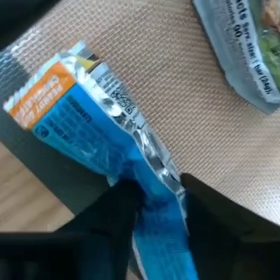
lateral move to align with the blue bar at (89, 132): 0.026 metres to the left.
